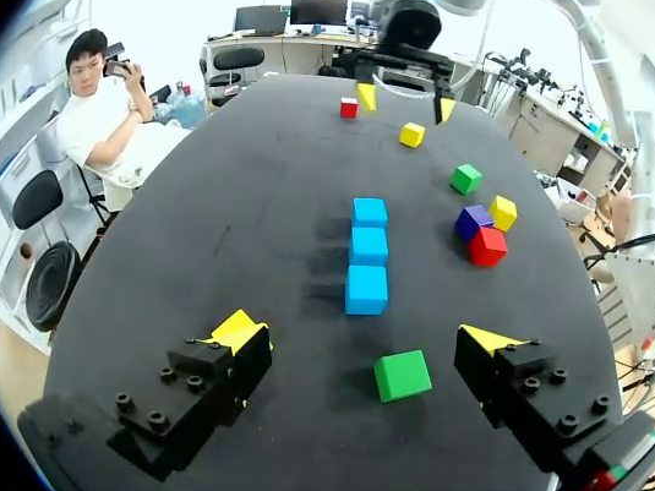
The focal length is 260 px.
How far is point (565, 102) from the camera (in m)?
2.035
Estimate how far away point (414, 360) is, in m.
0.159
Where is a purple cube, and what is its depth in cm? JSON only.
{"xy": [474, 217], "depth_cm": 26.8}
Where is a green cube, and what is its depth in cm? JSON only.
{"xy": [400, 375], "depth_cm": 15.1}
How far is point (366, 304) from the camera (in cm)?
19.3
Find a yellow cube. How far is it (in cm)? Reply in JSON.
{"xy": [503, 209], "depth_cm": 28.8}
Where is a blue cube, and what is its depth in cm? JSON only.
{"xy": [365, 289], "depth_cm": 19.2}
